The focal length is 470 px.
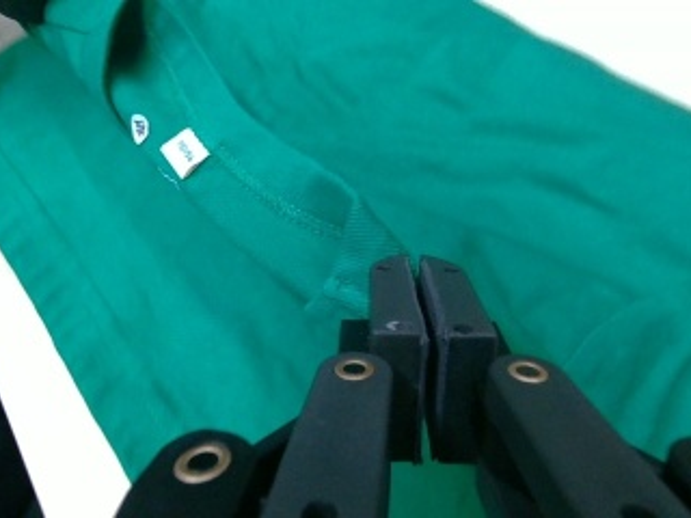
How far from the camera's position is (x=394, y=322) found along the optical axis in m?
0.08

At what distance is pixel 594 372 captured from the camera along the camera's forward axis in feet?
0.47

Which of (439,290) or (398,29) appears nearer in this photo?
(439,290)

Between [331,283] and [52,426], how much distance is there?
0.10 meters

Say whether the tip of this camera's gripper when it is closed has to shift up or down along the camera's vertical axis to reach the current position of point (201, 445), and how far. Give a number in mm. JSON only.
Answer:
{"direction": "down", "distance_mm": 17}

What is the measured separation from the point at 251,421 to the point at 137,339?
56 millimetres

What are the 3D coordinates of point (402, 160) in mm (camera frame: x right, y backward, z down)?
(24, -196, -41)

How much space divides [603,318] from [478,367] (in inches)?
4.14

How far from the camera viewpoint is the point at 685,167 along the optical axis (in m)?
0.17

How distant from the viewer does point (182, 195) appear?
0.20 m

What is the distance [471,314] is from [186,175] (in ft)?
0.48

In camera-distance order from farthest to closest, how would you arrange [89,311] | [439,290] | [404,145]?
[404,145] → [89,311] → [439,290]

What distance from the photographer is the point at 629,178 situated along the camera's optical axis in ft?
0.57

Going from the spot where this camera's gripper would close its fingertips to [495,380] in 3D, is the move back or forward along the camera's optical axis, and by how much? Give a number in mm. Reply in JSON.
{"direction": "back", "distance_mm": 46}

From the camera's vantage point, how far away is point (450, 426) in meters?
0.07

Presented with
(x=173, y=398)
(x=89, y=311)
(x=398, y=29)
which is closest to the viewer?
(x=173, y=398)

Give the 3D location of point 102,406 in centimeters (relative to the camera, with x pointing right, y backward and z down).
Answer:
(-7.9, -15.6, 4.8)

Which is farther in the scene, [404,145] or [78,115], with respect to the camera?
[78,115]

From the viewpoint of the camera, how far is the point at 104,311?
6.93 inches

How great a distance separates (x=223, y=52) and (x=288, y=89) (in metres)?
0.04

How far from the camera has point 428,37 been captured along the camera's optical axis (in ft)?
0.72

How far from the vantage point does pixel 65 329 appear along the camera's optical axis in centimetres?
17.4

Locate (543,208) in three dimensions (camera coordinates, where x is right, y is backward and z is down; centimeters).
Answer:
(7.5, -17.5, -1.9)

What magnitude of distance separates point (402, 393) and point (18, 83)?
0.26 meters

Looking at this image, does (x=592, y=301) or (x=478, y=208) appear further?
(x=478, y=208)

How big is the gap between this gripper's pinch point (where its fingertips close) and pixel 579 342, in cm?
7.8

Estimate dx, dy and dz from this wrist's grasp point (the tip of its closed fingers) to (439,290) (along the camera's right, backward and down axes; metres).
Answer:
(0.003, 0.026, -0.001)
